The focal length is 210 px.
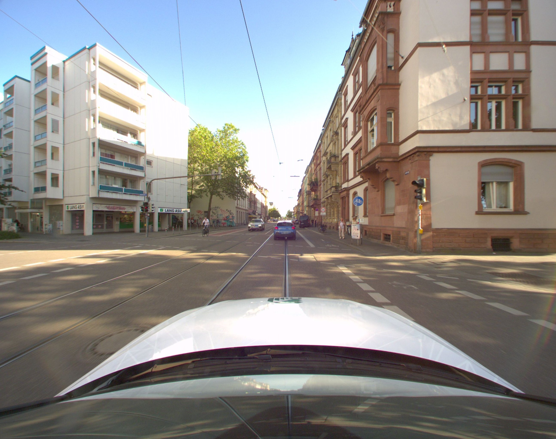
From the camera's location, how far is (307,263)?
7.38 meters

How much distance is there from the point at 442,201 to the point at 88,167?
28989 millimetres

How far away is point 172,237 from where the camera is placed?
19.3m

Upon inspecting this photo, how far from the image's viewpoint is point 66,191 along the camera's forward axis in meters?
21.9

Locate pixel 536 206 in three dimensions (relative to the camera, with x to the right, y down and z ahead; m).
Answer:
(11.82, -0.53, 9.66)

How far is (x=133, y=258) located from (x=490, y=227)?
51.3 ft

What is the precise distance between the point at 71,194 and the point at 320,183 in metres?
35.6

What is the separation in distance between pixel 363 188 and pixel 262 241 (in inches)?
396

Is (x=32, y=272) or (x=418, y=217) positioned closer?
(x=32, y=272)

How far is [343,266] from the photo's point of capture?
6.91 m

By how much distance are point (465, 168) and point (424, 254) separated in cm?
462

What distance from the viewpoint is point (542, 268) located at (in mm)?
6654

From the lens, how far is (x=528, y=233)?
9574mm

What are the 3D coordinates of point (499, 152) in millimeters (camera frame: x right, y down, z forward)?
(10094, -3030, 9670)

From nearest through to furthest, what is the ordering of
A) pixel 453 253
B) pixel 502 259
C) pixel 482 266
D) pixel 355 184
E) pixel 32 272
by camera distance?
pixel 32 272
pixel 482 266
pixel 502 259
pixel 453 253
pixel 355 184

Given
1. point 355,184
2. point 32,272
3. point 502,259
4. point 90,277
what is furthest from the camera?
point 355,184

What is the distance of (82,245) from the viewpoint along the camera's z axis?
13.6 meters

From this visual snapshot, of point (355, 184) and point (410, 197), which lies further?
point (355, 184)

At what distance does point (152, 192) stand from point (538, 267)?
105 feet

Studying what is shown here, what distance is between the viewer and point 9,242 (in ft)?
51.9

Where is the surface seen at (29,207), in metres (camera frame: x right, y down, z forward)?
(-30.59, -1.31, 25.26)

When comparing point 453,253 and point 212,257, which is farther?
point 453,253

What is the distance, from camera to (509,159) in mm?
9721
